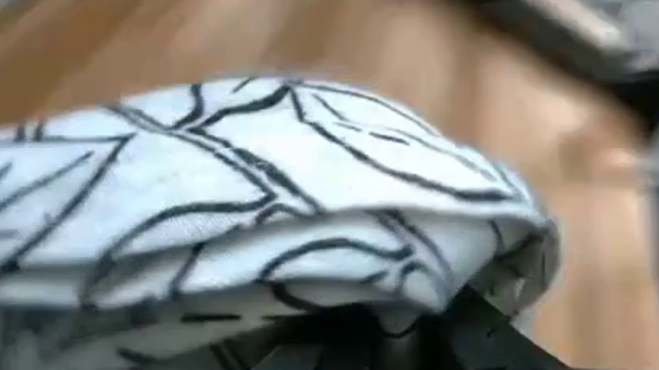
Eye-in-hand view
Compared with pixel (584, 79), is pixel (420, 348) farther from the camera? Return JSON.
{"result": false}
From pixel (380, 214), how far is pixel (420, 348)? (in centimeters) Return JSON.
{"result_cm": 2.2}
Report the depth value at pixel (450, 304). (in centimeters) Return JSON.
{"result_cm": 8.1}
